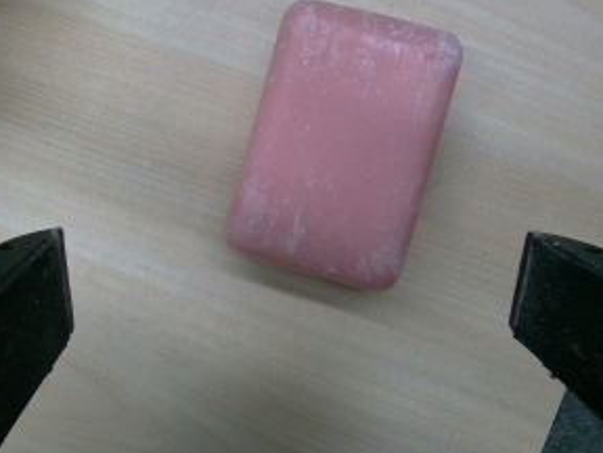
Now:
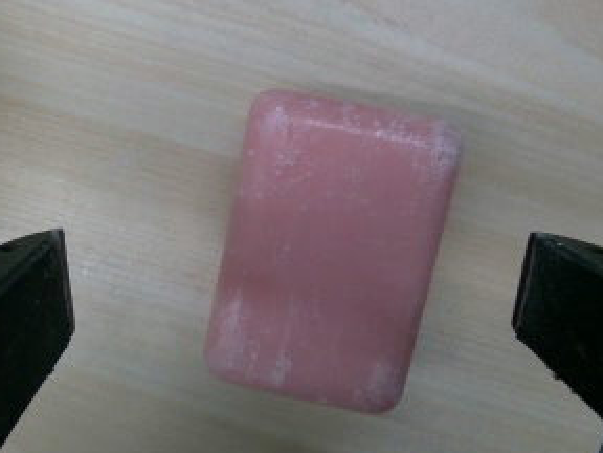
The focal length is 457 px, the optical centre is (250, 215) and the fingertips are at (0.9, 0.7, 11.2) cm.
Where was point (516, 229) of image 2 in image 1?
[505, 153]
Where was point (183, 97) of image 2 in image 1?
[221, 21]
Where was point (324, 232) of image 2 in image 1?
[341, 114]
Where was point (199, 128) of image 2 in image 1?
[233, 48]
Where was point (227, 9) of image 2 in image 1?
out of view
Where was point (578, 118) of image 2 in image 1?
[563, 59]
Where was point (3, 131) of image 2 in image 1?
[56, 41]
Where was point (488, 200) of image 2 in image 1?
[483, 126]
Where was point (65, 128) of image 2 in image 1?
[113, 42]
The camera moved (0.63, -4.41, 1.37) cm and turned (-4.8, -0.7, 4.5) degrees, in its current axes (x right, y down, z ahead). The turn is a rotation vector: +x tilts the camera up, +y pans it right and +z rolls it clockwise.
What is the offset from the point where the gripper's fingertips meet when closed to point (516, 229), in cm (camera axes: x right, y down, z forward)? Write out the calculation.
Same point in image 1: (505, 153)
Lens distortion: small
Without the rotation = (505, 153) rotated by (4.8, 0.7, -4.5) degrees = (509, 92)
Parallax in y = 92 - 229 = -137 px
Pixels from centre = 92 - 215 = -123 px
Depth = (focal length × move down - pixels from centre × move ahead) / parallax = (457 × (-4.41) - (-123) × 1.37) / (-137) = (-2015.37 - (-168.51)) / (-137) = -1846.86 / (-137) = 13.5 cm
Right of the camera = (x - centre x) × depth / focal length = (516 - 250) × 13.5 / 457 = 7.9 cm
Down from the camera = (y - centre y) × depth / focal length = (229 - 215) × 13.5 / 457 = 0.4 cm
From the fingertips = (right, down, depth) - fingertips = (7.9, 0.4, 13.5) - (0.9, 0.7, 11.2) = (7.0, -0.3, 2.3) cm
Between the fingers? no
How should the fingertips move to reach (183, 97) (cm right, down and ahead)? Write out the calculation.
Same point in image 1: (221, 21)
Lens distortion: small
Without the rotation = (221, 21) rotated by (4.8, 0.7, -4.5) degrees = (208, -23)
Parallax in y = -23 - 97 = -120 px
Pixels from centre = -23 - 215 = -238 px
Depth = (focal length × move down - pixels from centre × move ahead) / parallax = (457 × (-4.41) - (-238) × 1.37) / (-120) = (-2015.37 - (-326.06)) / (-120) = -1689.31 / (-120) = 14.1 cm
Right of the camera = (x - centre x) × depth / focal length = (183 - 250) × 14.1 / 457 = -2.1 cm
Down from the camera = (y - centre y) × depth / focal length = (97 - 215) × 14.1 / 457 = -3.6 cm
From the fingertips = (right, down, depth) - fingertips = (-2.1, -3.6, 14.1) - (0.9, 0.7, 11.2) = (-3.0, -4.3, 2.9) cm
Between the fingers? no
